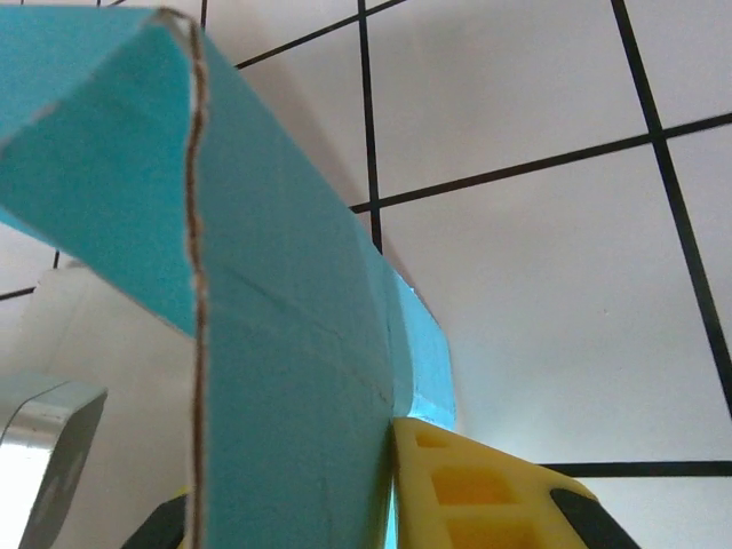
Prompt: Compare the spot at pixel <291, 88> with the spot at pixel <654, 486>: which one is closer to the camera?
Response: The spot at pixel <654, 486>.

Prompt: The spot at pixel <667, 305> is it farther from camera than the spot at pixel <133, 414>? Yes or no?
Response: No.

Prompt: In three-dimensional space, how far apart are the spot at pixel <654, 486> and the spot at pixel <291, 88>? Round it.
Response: 8 in.

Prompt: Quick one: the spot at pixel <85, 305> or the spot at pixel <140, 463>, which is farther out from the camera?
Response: The spot at pixel <85, 305>.

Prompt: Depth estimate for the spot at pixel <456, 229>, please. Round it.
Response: 7 in.

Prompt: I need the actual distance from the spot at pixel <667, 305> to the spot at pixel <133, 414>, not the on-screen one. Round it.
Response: 8 in.

